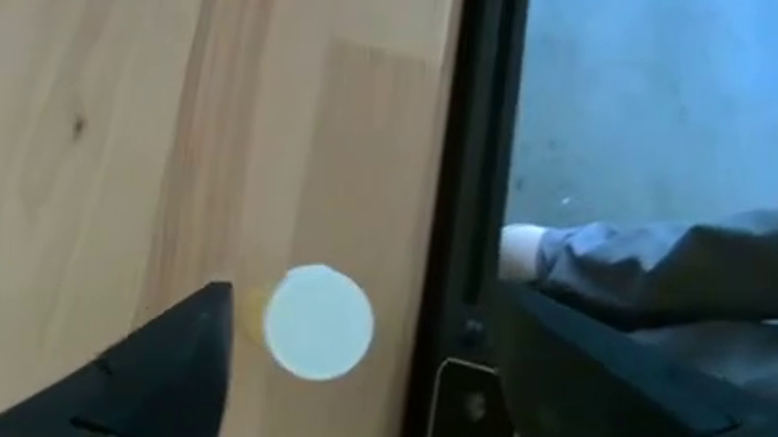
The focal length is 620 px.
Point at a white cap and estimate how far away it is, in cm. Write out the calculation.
Location: (319, 325)
Edge pixels: (292, 371), (344, 277)
Size in the image = √((344 - 292)² + (371 - 277)²) = 107 px
True size ≈ 2.6 cm
Depth = focal length · true size / size in the image = 620 · 2.6 / 107 = 15.1 cm
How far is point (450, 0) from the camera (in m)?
0.247
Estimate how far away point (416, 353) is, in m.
0.225
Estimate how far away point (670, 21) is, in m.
1.297
